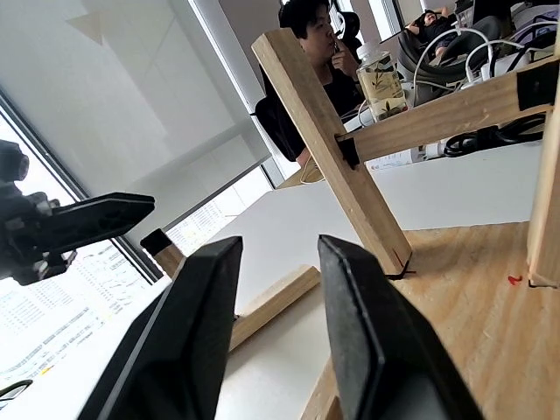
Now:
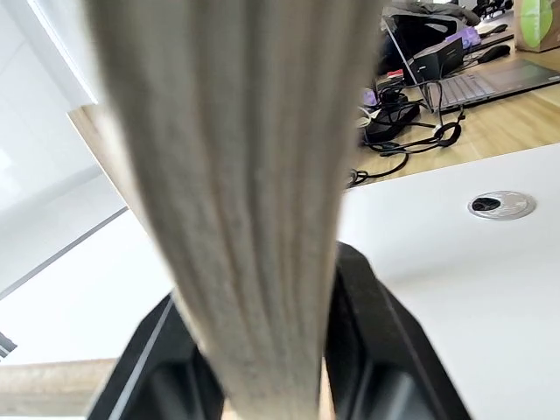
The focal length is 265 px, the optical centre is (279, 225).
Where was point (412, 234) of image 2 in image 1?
out of view
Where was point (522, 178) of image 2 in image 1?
out of view
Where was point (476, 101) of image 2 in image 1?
out of view
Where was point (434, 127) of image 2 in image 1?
out of view
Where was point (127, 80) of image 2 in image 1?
moved
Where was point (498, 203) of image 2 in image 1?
out of view
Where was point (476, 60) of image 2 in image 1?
out of view
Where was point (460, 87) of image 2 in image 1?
out of view
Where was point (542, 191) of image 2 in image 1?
out of view
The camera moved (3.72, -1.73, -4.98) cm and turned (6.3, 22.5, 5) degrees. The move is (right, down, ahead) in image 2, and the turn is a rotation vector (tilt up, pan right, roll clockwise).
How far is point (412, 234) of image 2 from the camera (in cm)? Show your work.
Match in image 1: out of view, so can't triangulate
Estimated depth ≈ 31.3 cm
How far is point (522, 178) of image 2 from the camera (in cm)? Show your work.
Match in image 1: out of view, so can't triangulate
Estimated depth ≈ 31.7 cm
